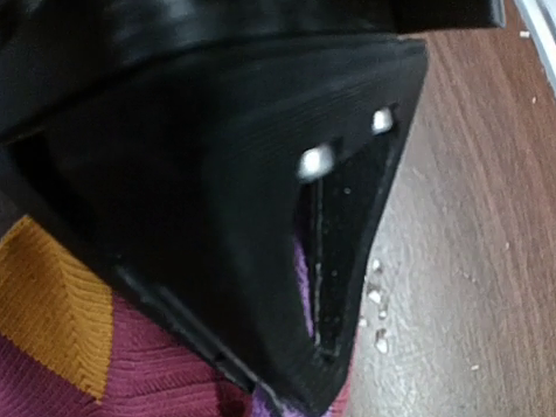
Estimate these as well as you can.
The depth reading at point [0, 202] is 10cm.
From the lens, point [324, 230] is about 8cm away.
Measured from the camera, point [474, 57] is 13cm away.
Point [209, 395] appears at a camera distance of 9cm.
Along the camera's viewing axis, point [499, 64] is 13cm out.
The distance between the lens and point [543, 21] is 14cm.
